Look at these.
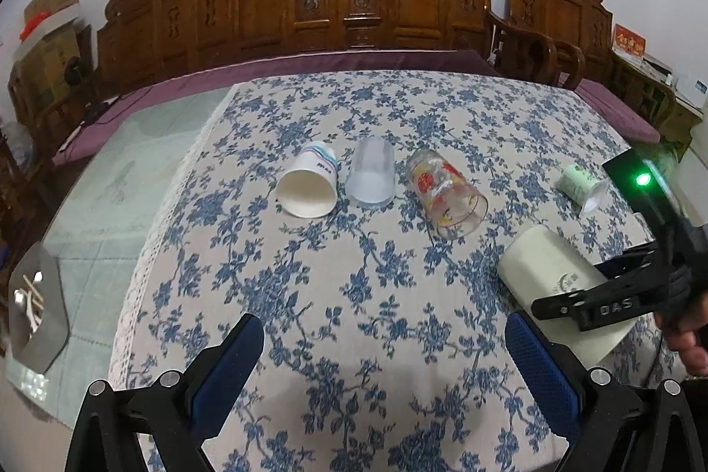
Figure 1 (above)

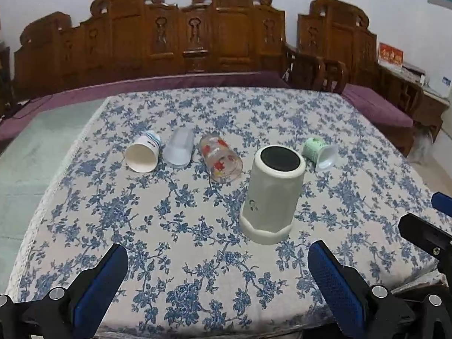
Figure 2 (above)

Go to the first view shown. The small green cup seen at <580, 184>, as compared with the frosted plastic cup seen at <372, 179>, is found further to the right in the image.
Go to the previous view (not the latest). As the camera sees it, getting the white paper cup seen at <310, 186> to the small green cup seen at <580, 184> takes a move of 365 millimetres right, 16 millimetres up and 30 millimetres forward.
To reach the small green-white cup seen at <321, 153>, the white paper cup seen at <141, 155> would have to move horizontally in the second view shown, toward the right.
